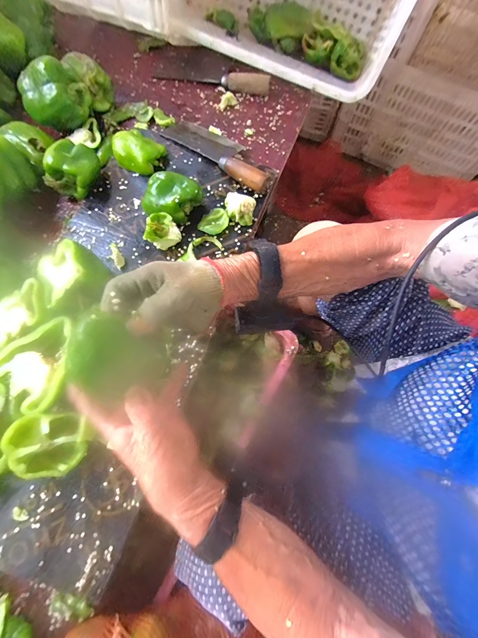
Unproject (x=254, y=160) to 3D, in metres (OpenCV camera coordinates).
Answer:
(0.032, -0.314, 0.520)

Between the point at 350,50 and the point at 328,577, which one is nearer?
the point at 328,577

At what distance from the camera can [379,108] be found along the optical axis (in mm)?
838

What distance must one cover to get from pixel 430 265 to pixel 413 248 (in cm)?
3.1

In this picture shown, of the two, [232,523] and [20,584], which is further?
[20,584]

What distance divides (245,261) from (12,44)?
2.240 ft

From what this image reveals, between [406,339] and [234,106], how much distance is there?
58.9 centimetres

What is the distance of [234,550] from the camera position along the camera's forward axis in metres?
0.236

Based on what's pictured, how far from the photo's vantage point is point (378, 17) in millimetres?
646

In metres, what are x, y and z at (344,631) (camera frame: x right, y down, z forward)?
(0.089, 0.264, 0.222)

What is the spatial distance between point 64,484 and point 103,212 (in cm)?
41.9

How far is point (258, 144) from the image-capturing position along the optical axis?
540 millimetres

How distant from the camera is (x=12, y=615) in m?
0.304

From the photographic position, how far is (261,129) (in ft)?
1.812

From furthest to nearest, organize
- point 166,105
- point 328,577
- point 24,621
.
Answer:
point 166,105, point 24,621, point 328,577

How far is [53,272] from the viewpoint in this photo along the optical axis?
0.384m

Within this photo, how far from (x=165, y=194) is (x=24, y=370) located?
1.043 feet

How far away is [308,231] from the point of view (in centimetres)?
39.8

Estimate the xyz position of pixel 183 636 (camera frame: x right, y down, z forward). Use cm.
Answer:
(-6.5, 37.1, 30.8)

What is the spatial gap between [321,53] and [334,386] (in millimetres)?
832

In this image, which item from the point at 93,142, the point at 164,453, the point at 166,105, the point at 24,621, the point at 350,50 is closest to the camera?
the point at 164,453

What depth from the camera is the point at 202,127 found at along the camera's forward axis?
1.782 feet
